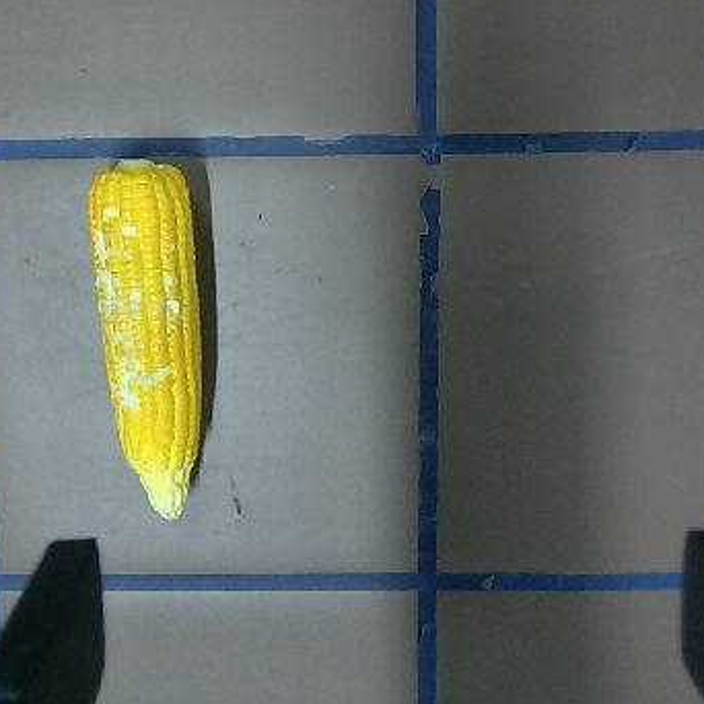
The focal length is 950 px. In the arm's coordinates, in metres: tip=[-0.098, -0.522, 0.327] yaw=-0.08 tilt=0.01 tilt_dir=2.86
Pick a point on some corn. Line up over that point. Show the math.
Corn: pixel (143, 233)
Where the gripper would land: (347, 256)
Error right in the picture ≈ -0.095 m
Error up in the picture ≈ 0.019 m
Picture right, in the arm's axes = (cos(yaw), sin(yaw)) = (cos(-0.08), sin(-0.08)) = (0.997, -0.080)
Picture up, in the arm's axes = (-sin(yaw), cos(yaw)) = (0.080, 0.997)
Move = error right * picture right + error up * picture up = -0.095 * (0.997, -0.080) + 0.019 * (0.080, 0.997) = (-0.093, 0.027) m
New position = tip + move = (-0.098, -0.522) + (-0.093, 0.027) = (-0.191, -0.495) m
Distance to move = sqrt((-0.093)^2 + 0.027^2) = 0.097 m
Lined up before moving (within 0.02 m)? 0.097 >= 0.02, so no
